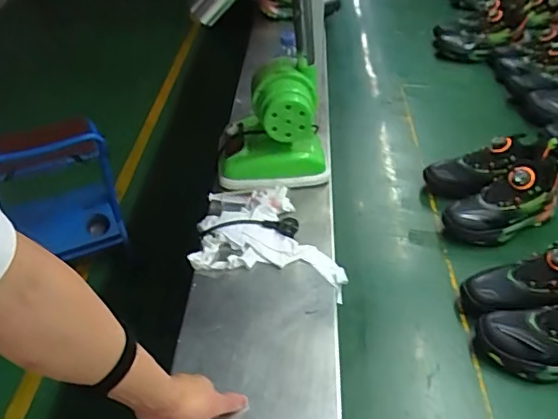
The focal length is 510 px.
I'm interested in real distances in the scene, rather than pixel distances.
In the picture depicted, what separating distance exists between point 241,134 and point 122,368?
493 millimetres

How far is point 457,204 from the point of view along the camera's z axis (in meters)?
0.868

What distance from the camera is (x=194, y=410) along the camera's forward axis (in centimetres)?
60.3

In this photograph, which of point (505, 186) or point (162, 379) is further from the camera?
point (505, 186)

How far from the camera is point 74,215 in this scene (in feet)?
4.947

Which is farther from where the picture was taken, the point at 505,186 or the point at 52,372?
the point at 505,186

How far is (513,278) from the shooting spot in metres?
0.753

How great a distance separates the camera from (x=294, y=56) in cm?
84.3

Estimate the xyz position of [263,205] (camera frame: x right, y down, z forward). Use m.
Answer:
(-0.027, -0.007, 0.878)

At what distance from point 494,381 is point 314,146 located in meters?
0.465

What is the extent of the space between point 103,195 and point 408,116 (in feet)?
2.897

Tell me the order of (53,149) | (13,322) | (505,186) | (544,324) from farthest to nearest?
(53,149) → (505,186) → (544,324) → (13,322)

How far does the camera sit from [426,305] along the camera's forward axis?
80.8cm

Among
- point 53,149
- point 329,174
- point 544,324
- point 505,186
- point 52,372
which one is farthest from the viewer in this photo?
point 53,149

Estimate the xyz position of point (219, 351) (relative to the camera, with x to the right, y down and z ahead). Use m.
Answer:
(-0.083, 0.201, 0.725)

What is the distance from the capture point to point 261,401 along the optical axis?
668 millimetres

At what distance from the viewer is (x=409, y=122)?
109.5cm

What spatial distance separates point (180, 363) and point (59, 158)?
82.5cm

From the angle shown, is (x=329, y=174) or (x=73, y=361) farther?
(x=329, y=174)

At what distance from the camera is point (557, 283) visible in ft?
2.375

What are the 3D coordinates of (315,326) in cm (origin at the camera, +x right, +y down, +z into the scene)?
(5.4, 17.1, 75.5)

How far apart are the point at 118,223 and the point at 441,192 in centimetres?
95.3

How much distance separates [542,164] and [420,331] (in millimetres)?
334
